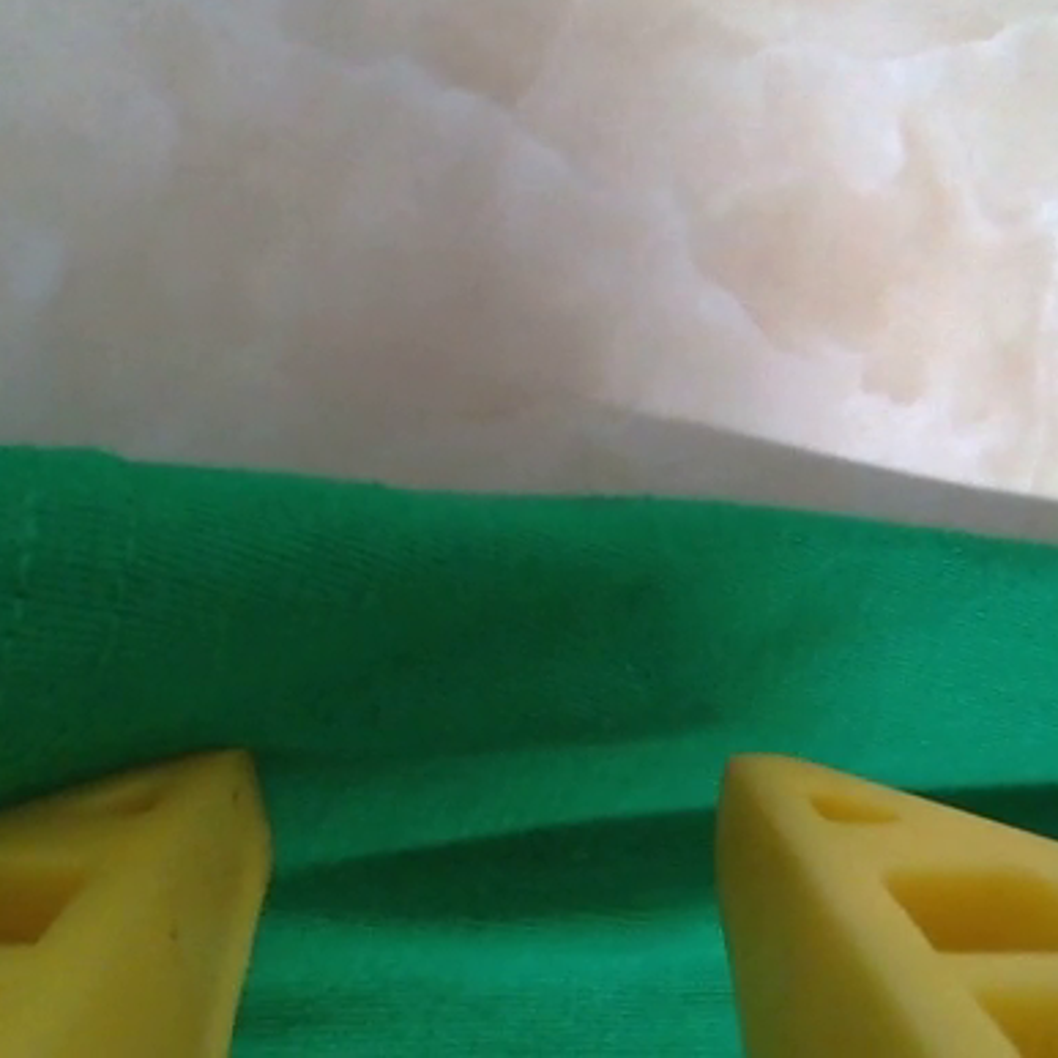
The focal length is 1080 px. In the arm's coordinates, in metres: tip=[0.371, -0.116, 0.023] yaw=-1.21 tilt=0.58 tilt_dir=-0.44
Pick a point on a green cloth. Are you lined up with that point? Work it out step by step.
Green cloth: at (490, 695)
Going straight down, the gripper lands at: (451, 772)
Error right in the picture ≈ 0.003 m
Error up in the picture ≈ 0.007 m
Picture right, in the arm's axes = (cos(yaw), sin(yaw)) = (cos(-1.21), sin(-1.21)) = (0.353, -0.936)
Picture up, in the arm's axes = (-sin(yaw), cos(yaw)) = (0.936, 0.353)
Move = error right × picture right + error up × picture up = 0.003 × (0.353, -0.936) + 0.007 × (0.936, 0.353) = (0.008, 0.000) m
New position = tip + move = (0.371, -0.116) + (0.008, 0.000) = (0.379, -0.116) m
Distance to move = √(0.008² + 0.000²) = 0.008 m
Lined up (within 0.02 m)? 0.008 < 0.02, so yes
